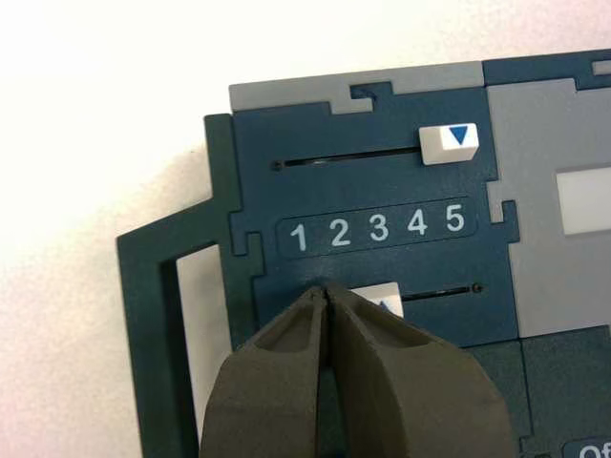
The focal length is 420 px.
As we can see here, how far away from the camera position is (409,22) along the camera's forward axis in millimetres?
252

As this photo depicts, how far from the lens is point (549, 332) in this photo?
0.16m

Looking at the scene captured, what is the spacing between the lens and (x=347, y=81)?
15.8 cm

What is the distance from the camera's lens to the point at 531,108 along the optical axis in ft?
0.54

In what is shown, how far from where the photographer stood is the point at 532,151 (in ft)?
0.53

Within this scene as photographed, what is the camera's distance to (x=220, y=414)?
0.227 ft

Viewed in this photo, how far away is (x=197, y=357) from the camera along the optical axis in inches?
9.18

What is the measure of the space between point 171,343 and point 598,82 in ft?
0.64

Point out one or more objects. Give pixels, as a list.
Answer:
- bottom slider (380,297)

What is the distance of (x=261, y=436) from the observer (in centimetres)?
6.9

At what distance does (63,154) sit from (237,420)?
21.9 cm

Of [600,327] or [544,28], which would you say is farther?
[544,28]

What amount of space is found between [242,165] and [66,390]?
176 millimetres

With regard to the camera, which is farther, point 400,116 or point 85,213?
point 85,213

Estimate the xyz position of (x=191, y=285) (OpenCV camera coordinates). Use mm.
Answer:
(-65, 32, 234)

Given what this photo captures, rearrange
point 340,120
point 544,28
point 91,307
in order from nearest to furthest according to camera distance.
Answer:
point 340,120 < point 91,307 < point 544,28

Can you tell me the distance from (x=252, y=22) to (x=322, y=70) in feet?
0.16

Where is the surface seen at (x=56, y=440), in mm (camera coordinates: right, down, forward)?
(-139, 118, 225)
